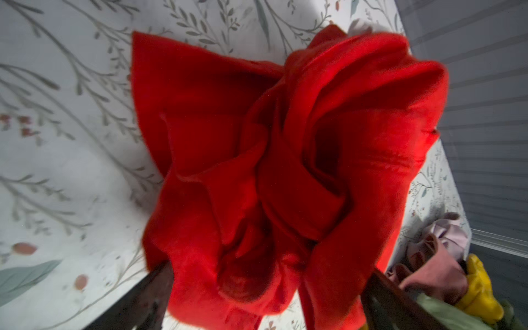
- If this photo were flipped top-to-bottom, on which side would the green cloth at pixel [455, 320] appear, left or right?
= right
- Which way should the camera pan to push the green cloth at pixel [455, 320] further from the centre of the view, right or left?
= left
